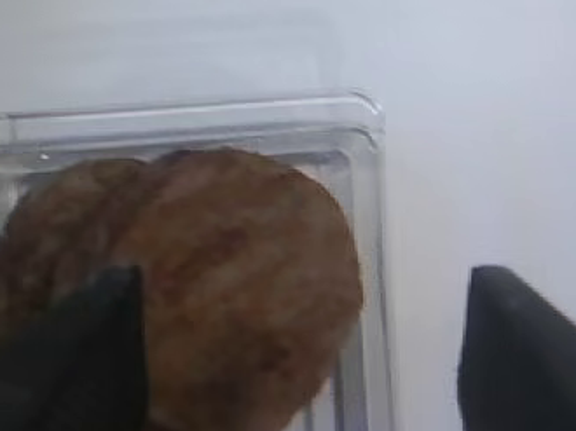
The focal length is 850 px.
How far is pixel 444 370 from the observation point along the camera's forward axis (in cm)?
31.1

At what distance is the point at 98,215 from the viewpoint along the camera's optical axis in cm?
25.7

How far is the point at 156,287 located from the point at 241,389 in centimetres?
4.5

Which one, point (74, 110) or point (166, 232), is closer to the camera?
point (166, 232)

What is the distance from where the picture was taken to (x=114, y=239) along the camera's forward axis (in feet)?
0.816

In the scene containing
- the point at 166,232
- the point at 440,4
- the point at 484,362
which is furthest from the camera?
the point at 440,4

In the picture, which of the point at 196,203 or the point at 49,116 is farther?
the point at 49,116

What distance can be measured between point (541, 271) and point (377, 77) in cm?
9.2

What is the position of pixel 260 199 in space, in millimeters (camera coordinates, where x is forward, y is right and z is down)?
(259, -8, -5)

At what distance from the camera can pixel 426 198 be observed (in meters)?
0.308

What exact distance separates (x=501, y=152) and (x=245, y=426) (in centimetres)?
13.2

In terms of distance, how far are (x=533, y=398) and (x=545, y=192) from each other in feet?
0.745

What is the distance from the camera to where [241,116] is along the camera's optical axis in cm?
30.6

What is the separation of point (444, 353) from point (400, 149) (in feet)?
0.247

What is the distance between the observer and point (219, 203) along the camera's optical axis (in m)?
0.252

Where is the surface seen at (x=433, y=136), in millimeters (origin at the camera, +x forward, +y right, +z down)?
(307, 53, -29)

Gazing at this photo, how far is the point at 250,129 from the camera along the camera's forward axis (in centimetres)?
30.6

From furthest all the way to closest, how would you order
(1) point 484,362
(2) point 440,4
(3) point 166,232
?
(2) point 440,4
(3) point 166,232
(1) point 484,362

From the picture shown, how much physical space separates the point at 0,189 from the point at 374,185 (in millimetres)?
133

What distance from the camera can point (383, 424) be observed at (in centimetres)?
31.2

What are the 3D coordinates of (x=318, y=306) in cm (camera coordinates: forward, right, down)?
(27.2, 1.0, 2.9)

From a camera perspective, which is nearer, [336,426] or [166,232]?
[166,232]

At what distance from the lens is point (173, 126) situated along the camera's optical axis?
12.04 inches
